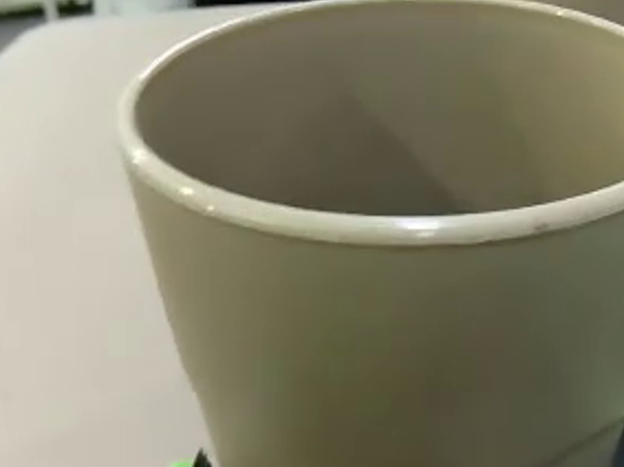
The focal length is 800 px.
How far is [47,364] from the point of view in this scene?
31.2 centimetres

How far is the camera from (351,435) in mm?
97

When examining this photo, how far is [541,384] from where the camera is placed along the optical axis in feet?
0.306

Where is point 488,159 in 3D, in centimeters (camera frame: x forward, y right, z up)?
(15.7, 3.5, 1.5)

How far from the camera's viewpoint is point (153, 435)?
27.6cm

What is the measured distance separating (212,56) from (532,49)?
58mm

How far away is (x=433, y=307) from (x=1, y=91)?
56.9 centimetres

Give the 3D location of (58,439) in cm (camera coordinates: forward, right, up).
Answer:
(27.6, -9.2, -7.5)

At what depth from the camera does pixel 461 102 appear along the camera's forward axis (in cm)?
15.4

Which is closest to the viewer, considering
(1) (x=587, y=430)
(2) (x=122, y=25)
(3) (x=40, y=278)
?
(1) (x=587, y=430)

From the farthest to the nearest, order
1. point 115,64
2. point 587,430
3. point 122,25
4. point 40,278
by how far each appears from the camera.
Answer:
point 122,25 → point 115,64 → point 40,278 → point 587,430

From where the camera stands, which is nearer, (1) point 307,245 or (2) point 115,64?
(1) point 307,245

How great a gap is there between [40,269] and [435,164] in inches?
10.31

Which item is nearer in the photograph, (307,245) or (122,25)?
(307,245)

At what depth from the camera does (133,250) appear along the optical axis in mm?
380

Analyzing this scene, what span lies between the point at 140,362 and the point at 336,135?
0.601ft

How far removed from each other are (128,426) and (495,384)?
0.705 feet

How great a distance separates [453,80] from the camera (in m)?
0.153

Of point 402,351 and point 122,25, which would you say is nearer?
point 402,351

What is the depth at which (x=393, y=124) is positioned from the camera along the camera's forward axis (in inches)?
6.24

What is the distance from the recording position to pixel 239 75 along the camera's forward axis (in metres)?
0.143

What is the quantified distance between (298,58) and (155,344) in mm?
197

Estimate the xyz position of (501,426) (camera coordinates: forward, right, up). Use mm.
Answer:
(96, 23, -24)
